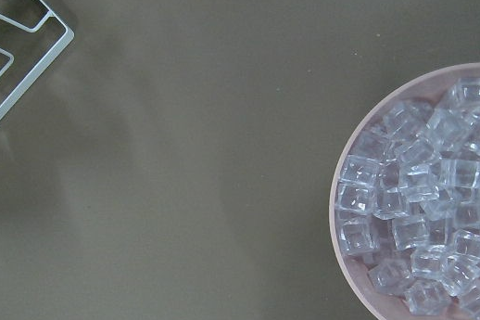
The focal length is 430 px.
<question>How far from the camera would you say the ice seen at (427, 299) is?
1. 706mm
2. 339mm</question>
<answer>2</answer>
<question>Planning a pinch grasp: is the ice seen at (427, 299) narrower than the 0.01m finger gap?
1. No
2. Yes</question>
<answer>1</answer>
